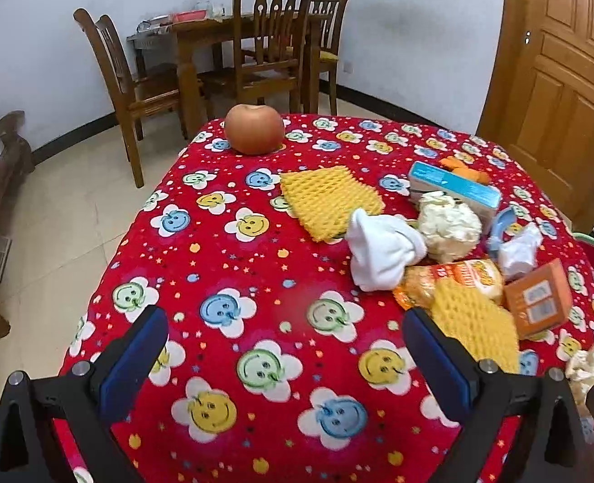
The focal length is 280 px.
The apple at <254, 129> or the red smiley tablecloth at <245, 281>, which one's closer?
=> The red smiley tablecloth.
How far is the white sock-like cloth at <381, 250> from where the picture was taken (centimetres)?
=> 16.9 cm.
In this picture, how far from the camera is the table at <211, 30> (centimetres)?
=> 83.2 cm.
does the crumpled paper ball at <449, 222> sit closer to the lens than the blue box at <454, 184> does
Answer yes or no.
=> Yes.
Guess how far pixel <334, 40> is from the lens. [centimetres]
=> 144.0 cm.
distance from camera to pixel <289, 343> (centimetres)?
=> 16.9 cm.
